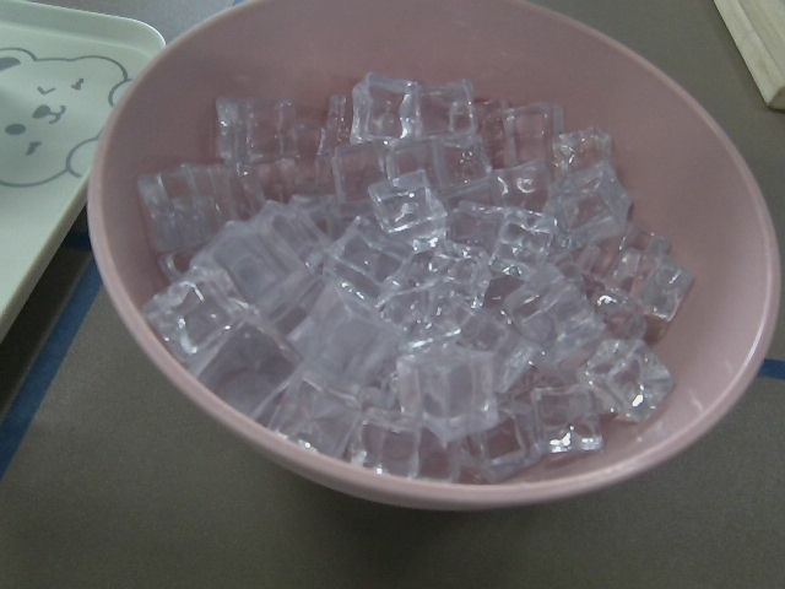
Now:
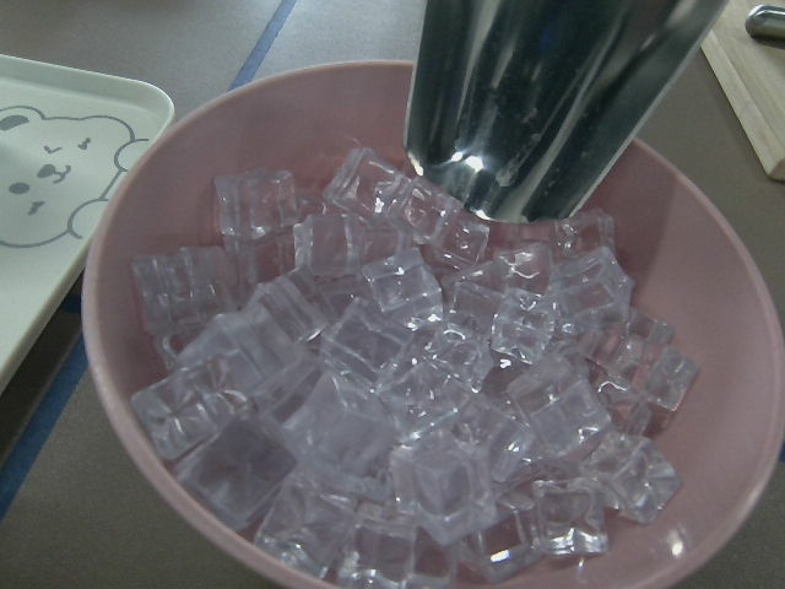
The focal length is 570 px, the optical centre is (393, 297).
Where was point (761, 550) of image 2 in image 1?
[754, 459]
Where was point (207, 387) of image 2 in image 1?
[215, 294]
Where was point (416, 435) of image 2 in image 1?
[419, 345]
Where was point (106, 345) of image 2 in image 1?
[112, 253]
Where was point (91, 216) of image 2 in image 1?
[88, 154]
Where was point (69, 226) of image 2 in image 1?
[67, 165]
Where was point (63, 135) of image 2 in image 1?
[56, 76]
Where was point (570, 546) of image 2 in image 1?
[567, 446]
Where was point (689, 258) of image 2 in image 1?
[686, 172]
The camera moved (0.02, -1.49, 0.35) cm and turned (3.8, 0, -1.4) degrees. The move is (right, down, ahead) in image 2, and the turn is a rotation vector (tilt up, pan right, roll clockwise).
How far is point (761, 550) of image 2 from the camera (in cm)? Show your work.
In image 1: (754, 459)
Lens distortion: small
With the camera's turn undone = (754, 459) rotated by (-3.8, 0, 1.4) degrees = (757, 510)
Disparity in y = 510 - 550 = -40 px
Pixels from centre = 510 - 297 = 213 px
Depth = (focal length · move down - pixels from centre · move ahead) / disparity = (570 · (-1.49) - 213 · 0.35) / (-40) = (-849.3 - 74.55) / (-40) = -923.85 / (-40) = 23.1 cm
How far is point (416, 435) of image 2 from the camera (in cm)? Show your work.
In image 1: (419, 345)
Lens distortion: small
With the camera's turn undone = (419, 345) rotated by (-3.8, 0, 1.4) degrees = (418, 384)
Disparity in y = 384 - 435 = -51 px
Pixels from centre = 384 - 297 = 87 px
Depth = (focal length · move down - pixels from centre · move ahead) / disparity = (570 · (-1.49) - 87 · 0.35) / (-51) = (-849.3 - 30.45) / (-51) = -879.75 / (-51) = 17.2 cm
